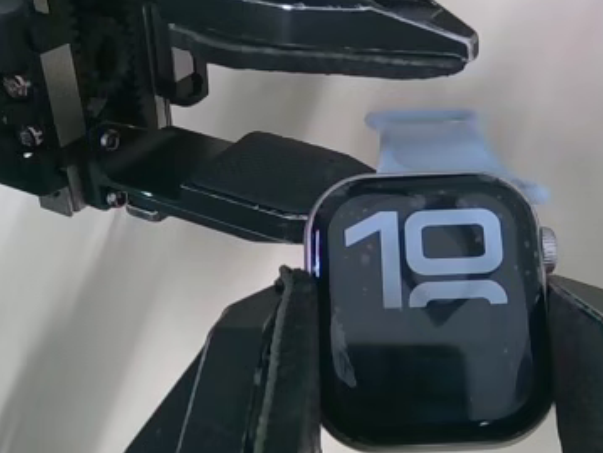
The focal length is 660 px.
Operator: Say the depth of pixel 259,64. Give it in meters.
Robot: 0.115m
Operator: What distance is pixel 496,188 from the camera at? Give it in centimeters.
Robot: 9.7cm
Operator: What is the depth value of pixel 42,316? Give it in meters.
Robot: 0.285m
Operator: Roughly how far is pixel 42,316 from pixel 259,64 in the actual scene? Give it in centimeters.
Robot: 20.9cm
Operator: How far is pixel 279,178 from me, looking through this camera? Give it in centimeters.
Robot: 13.2cm
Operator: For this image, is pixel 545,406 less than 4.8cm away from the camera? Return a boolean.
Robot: False
